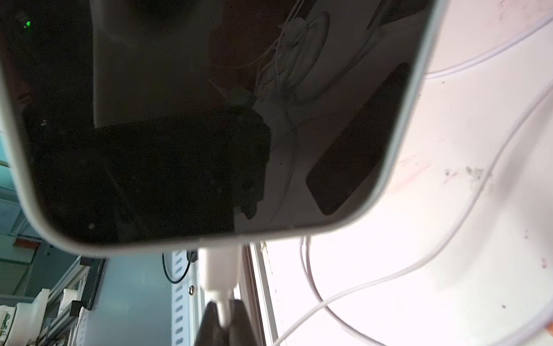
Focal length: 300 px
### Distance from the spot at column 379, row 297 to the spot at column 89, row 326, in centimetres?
60.0

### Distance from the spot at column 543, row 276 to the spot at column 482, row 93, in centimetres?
9.7

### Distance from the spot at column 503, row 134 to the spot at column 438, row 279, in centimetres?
8.5

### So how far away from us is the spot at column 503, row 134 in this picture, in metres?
0.193

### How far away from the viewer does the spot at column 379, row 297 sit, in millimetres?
213

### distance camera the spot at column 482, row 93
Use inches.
8.1

